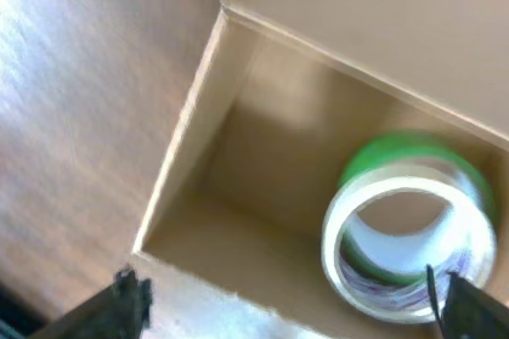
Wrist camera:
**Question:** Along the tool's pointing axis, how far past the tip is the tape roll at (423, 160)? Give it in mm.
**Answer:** 131 mm

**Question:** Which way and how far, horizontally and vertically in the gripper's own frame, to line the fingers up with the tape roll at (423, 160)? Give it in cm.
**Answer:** 7.3 cm to the right; 2.7 cm down

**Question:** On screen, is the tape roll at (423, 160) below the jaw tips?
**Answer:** no

